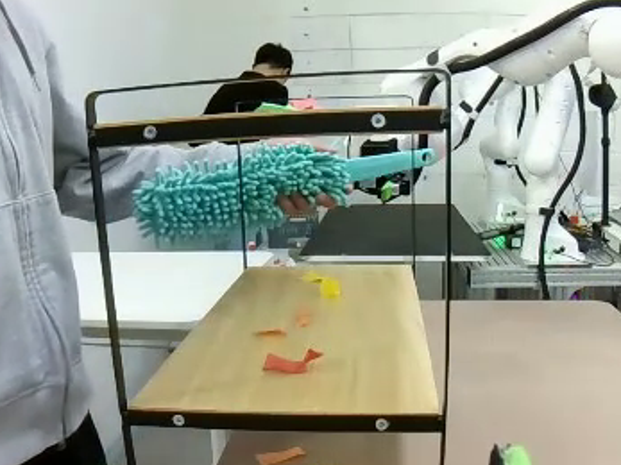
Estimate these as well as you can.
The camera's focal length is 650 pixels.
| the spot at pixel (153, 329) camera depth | 111 cm |
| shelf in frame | Yes |
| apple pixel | No apple in view |
